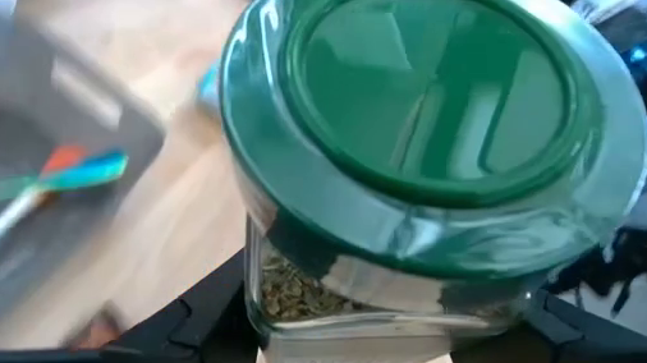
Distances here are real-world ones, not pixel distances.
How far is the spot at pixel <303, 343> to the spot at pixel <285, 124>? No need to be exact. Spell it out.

forty-five millimetres

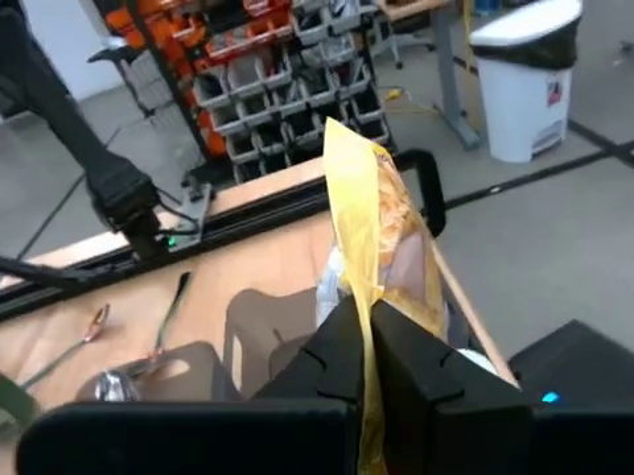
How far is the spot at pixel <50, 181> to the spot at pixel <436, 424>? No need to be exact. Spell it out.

four thousand seven hundred fifty-two millimetres

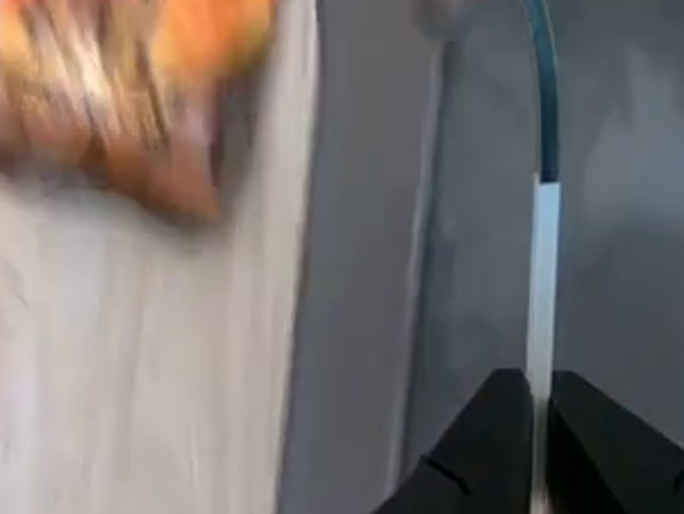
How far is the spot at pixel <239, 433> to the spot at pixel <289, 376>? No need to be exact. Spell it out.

twenty millimetres

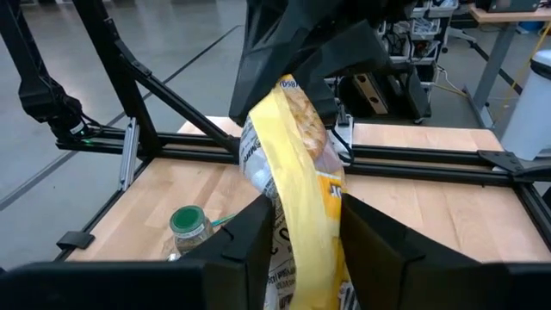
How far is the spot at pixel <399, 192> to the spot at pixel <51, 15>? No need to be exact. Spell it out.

seven thousand seventy-eight millimetres

